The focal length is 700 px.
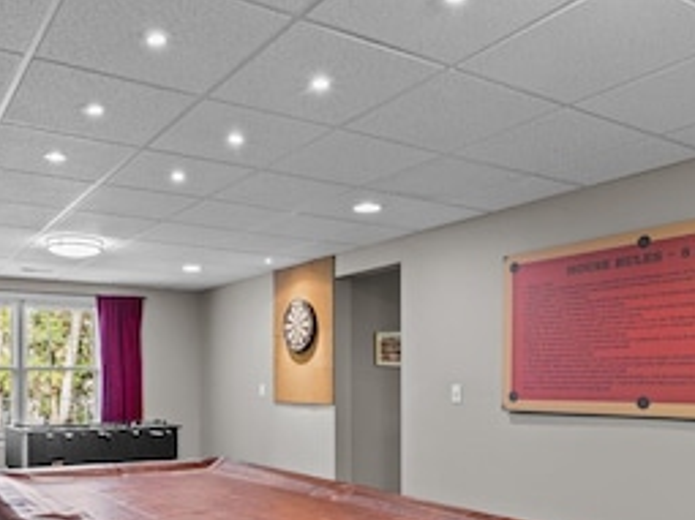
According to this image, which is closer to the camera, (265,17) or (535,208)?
(265,17)

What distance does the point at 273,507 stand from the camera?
106 inches

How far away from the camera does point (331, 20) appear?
2.21 meters

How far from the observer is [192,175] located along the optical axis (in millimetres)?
3649

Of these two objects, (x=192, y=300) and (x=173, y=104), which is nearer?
(x=173, y=104)

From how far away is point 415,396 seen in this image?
497cm

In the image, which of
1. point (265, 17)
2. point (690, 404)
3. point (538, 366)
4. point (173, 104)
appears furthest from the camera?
point (538, 366)

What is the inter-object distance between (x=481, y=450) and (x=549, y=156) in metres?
1.87

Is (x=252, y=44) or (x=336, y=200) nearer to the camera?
(x=252, y=44)

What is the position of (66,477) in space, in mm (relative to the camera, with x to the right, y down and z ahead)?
(-1426, 1102, 3260)

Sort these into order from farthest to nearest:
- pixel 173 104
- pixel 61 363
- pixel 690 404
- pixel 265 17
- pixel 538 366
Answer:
1. pixel 61 363
2. pixel 538 366
3. pixel 690 404
4. pixel 173 104
5. pixel 265 17

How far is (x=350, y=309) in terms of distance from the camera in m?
6.06

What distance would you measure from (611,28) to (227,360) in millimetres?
5744

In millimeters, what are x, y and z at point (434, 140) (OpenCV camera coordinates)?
(348, -488, 3287)

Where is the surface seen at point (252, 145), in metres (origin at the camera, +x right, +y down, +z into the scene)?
(-0.45, -0.49, 3.25)

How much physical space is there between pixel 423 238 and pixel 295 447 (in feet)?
7.76

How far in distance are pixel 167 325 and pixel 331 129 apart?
5.18 metres

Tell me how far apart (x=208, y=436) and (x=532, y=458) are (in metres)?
4.51

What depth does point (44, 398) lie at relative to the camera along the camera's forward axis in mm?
6900

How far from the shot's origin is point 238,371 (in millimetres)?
7214

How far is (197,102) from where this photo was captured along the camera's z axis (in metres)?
2.73

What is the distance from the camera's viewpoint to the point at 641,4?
2240mm

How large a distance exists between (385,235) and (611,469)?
2.25 metres
